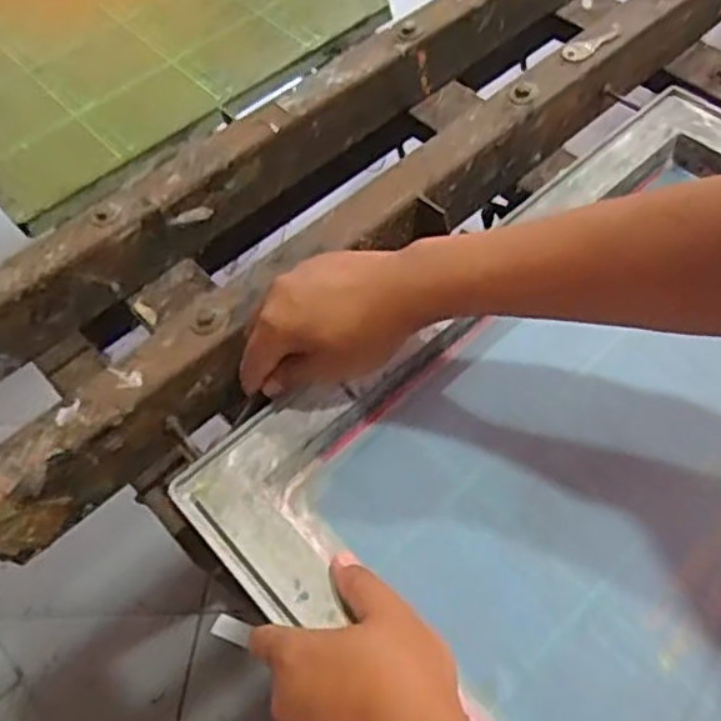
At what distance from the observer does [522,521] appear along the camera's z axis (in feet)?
1.466

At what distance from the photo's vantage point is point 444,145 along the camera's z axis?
1.848ft

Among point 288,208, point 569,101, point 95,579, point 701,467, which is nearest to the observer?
point 701,467

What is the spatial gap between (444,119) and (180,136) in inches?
9.13

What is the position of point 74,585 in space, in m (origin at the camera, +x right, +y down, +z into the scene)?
(-0.485, 0.400, 1.526)

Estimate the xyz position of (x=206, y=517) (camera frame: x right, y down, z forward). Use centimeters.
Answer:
(-8.3, 9.1, 47.9)

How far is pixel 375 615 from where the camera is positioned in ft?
1.299

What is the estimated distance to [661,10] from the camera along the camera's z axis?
2.055 feet

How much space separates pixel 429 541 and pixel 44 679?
4.067 ft

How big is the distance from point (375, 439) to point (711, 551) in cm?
21.8

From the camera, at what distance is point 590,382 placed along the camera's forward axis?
1.589ft

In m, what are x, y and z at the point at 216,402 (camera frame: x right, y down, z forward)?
(-0.091, 0.028, 0.558)

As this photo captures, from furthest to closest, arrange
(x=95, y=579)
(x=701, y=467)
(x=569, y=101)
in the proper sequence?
(x=95, y=579), (x=569, y=101), (x=701, y=467)

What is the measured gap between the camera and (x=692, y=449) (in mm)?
442

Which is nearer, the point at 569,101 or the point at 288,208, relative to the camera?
the point at 569,101

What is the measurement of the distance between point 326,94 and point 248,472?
13.16 inches

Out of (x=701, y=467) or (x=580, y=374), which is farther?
(x=580, y=374)

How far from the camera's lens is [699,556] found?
0.408m

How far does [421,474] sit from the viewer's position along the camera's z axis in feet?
1.577

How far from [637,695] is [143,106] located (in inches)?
25.35

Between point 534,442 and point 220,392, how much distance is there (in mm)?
218

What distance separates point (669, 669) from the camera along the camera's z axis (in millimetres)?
381

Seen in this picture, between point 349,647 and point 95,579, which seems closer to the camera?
point 349,647
